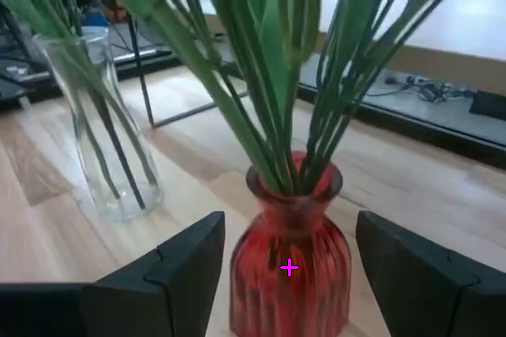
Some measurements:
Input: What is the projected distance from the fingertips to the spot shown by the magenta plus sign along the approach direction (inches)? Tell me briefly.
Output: 0.4 inches forward.
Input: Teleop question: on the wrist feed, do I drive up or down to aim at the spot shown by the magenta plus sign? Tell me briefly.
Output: Direction: down.
